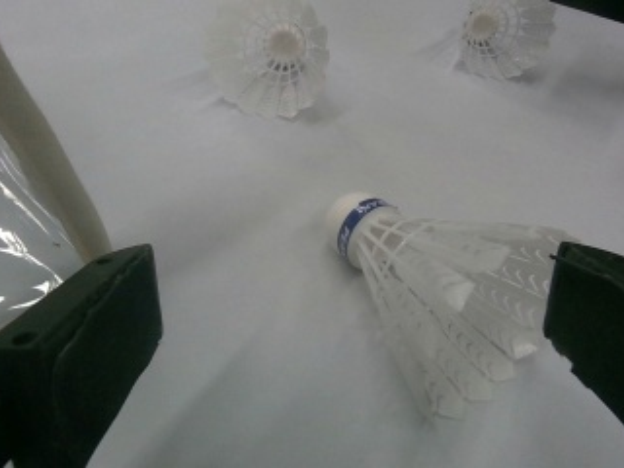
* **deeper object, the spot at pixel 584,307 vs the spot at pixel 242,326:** The spot at pixel 242,326
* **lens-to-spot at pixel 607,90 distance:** 317 mm
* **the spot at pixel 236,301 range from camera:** 149 mm
